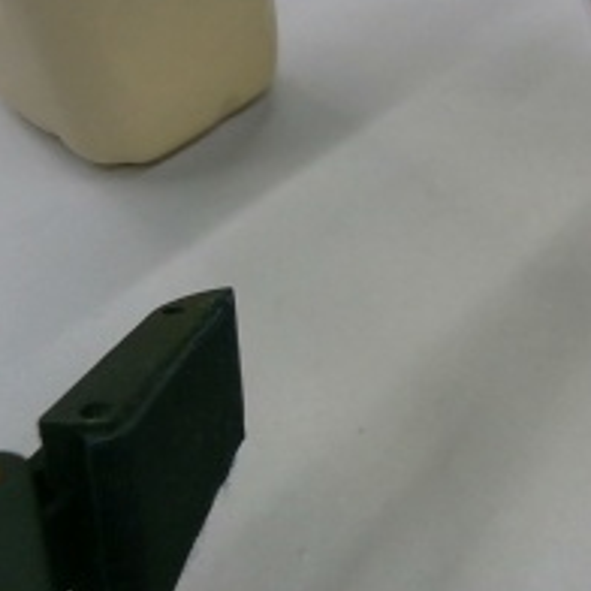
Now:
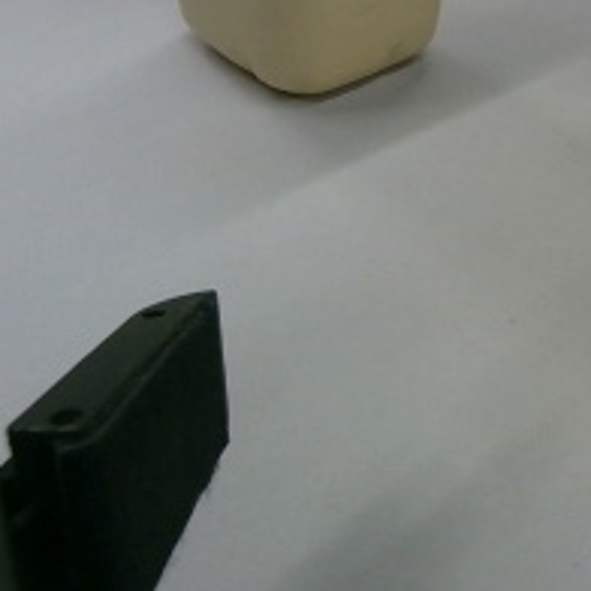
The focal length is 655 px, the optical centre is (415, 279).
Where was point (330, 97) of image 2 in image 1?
[163, 161]
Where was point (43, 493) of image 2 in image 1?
on the gripper
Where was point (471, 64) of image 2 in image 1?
[324, 96]
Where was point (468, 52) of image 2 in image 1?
[321, 79]
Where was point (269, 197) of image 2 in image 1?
[95, 306]
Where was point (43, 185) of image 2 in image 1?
out of view
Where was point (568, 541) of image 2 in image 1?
out of view
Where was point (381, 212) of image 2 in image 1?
hidden
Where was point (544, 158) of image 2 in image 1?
[399, 214]
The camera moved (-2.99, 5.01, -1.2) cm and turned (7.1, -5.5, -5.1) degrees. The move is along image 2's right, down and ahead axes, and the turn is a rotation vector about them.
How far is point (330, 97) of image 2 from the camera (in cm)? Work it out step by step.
In image 1: (163, 161)
Lens distortion: small
Corrected for the turn = (163, 161) rotated by (-7.1, 5.5, 5.1) degrees = (243, 228)
Shift in y = 228 - 97 = 131 px
Pixels from centre = 228 - 279 = -51 px
Depth = (focal length × move down - pixels from centre × move ahead) / shift = (655 × 5.01 - (-51) × (-1.2)) / 131 = (3281.55 - 61.2) / 131 = 3220.35 / 131 = 24.6 cm
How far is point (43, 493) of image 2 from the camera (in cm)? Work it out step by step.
In image 1: it moves with the camera, so can't triangulate
Depth by eye ≈ 6.3 cm
